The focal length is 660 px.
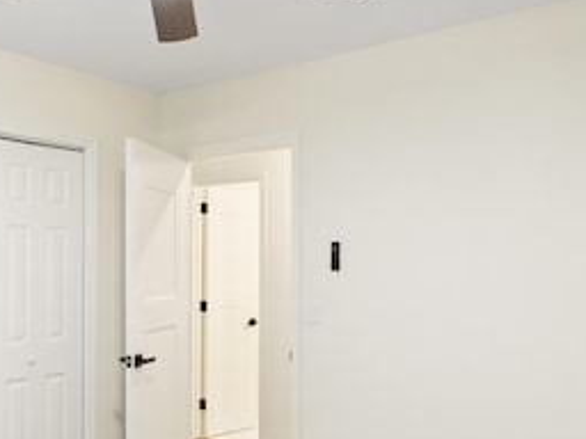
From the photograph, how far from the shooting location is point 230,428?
542 centimetres

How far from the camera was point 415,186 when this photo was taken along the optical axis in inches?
129

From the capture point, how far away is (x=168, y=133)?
404 cm

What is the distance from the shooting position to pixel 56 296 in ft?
10.9

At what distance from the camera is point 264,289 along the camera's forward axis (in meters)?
4.89

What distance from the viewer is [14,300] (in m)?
3.11

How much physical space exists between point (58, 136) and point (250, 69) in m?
1.08

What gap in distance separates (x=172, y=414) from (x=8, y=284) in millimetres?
1192

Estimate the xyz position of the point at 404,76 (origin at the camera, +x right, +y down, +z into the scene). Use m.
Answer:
(0.47, -0.65, 3.33)

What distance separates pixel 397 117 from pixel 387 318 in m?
0.95

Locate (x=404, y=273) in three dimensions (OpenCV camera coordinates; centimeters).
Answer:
(48, 26, 327)

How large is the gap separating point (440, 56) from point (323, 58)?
0.56 meters

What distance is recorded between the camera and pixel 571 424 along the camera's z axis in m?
2.89

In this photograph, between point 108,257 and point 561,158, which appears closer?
point 561,158

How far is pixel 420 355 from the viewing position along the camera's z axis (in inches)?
126

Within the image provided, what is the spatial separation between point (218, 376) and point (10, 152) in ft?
9.39

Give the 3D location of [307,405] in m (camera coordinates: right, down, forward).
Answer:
(0.06, 0.96, 3.43)

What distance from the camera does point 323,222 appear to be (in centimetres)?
347

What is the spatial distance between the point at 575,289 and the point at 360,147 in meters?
1.12
